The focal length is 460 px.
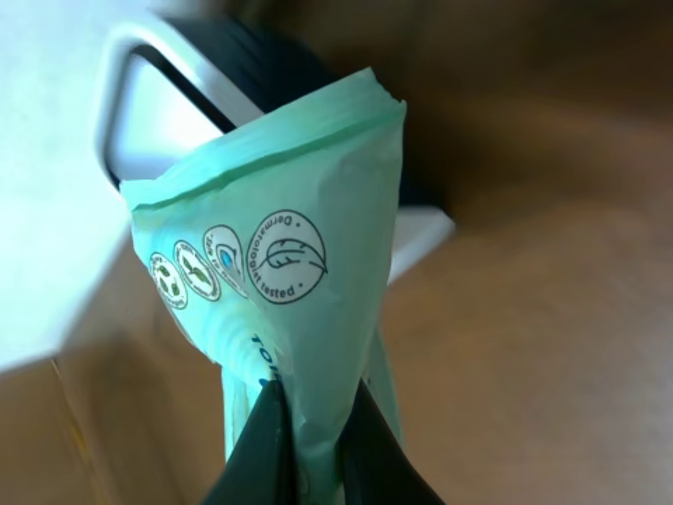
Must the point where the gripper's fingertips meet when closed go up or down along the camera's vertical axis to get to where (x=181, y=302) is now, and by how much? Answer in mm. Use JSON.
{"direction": "up", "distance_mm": 23}

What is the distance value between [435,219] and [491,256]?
0.99 inches

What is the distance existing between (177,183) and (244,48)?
0.279 feet

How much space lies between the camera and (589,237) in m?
0.151

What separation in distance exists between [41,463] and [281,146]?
2.660ft

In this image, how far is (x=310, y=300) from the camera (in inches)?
2.85

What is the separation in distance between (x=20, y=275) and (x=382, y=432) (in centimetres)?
43.3

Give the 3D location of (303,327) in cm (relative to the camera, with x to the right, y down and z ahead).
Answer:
(-0.5, 1.2, 7.2)

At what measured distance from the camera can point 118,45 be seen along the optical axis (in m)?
0.150

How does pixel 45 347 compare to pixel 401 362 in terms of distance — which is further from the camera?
pixel 45 347

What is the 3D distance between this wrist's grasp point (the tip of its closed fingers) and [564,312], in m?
0.108

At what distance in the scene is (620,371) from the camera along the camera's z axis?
15.3 centimetres

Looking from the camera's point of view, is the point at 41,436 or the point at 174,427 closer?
the point at 174,427

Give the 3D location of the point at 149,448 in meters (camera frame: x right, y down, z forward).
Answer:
(-0.210, 0.220, 0.496)

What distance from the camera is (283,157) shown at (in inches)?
3.16

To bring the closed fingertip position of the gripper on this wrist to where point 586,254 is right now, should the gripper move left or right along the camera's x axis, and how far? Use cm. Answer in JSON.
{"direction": "right", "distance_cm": 8.7}

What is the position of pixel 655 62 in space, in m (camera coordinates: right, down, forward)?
(0.087, -0.052, 0.130)

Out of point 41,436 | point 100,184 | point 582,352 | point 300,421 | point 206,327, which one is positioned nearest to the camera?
point 300,421

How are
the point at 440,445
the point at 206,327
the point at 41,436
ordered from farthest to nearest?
the point at 41,436
the point at 440,445
the point at 206,327

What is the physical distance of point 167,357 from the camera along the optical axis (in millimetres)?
404

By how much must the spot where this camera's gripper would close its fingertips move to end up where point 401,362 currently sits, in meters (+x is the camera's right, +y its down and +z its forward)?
(0.037, 0.017, 0.121)

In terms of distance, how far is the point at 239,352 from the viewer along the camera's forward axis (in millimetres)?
88

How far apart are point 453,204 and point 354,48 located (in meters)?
0.080

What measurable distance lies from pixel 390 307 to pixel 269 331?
14.1cm

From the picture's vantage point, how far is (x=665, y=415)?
14.8 centimetres

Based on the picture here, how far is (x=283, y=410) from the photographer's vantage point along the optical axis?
0.261ft

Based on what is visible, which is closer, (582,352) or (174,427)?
(582,352)
